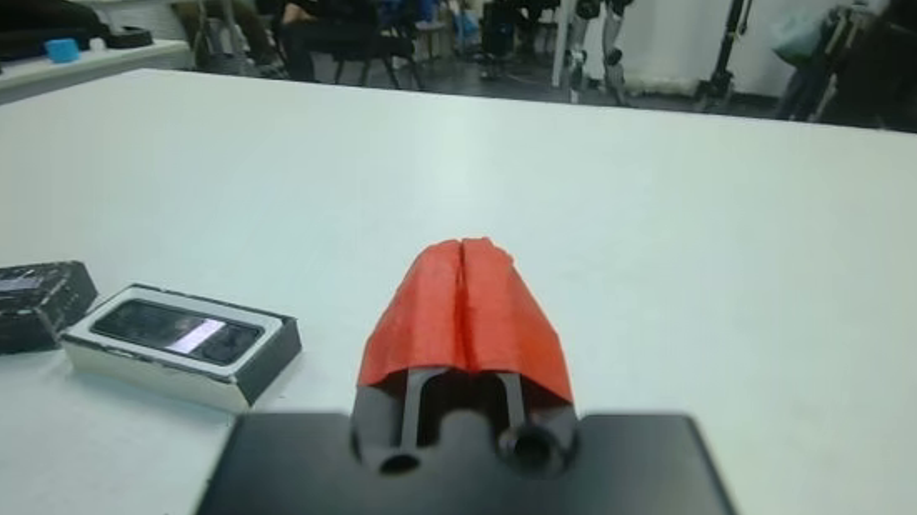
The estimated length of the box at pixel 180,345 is 0.11 m.
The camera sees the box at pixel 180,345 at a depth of 0.23 m.
